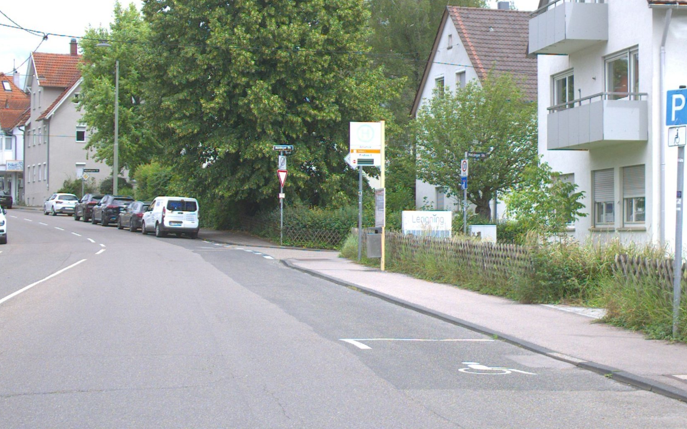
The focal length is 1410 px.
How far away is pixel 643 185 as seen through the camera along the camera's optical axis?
3502 cm

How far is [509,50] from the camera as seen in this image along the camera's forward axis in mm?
68371

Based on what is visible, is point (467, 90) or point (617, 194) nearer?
point (617, 194)

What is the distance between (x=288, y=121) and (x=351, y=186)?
12.8 feet

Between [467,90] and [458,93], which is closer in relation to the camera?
[458,93]

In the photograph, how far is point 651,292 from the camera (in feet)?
56.2

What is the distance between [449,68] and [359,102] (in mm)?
12047

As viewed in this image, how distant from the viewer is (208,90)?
62.0 meters

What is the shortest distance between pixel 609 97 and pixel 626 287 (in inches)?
650

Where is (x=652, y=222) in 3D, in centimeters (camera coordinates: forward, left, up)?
(3470, -760, -19)

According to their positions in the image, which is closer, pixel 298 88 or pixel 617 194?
pixel 617 194

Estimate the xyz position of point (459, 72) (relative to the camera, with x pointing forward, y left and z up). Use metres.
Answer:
(70.83, -5.80, 7.07)

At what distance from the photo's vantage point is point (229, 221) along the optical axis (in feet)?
222

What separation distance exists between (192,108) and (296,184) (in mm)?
6069

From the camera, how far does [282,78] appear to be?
6089 centimetres

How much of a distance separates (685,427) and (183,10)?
5540 centimetres

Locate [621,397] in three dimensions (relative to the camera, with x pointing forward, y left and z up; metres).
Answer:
(12.04, -2.37, -1.55)

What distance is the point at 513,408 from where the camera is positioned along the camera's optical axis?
36.3 ft

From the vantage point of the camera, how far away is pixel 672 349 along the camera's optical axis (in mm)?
15444

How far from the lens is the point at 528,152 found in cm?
5904

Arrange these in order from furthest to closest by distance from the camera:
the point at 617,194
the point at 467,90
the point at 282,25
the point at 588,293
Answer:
the point at 467,90, the point at 282,25, the point at 617,194, the point at 588,293

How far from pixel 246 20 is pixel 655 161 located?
31.4 m

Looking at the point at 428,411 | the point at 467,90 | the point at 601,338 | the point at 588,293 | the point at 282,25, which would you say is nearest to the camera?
the point at 428,411
